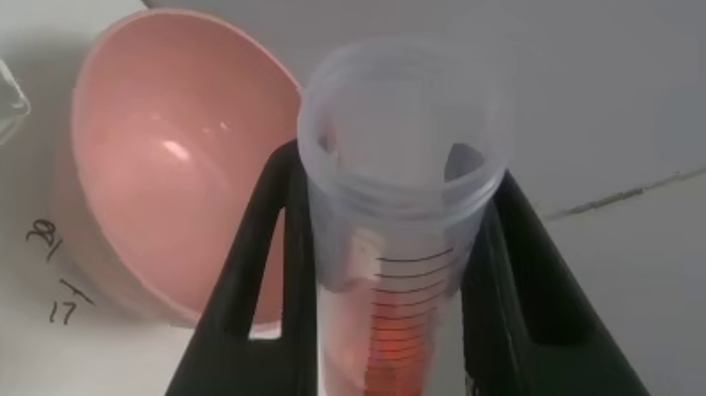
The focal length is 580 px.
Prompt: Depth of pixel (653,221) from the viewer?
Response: 37.0 cm

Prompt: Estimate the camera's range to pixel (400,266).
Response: 10.4 cm

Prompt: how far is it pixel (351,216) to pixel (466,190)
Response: 2.0 cm

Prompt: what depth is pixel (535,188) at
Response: 37.3 cm

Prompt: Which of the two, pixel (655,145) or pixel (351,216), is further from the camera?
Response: pixel (655,145)

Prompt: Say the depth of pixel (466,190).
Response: 9.6 cm

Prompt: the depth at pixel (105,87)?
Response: 24.6 cm

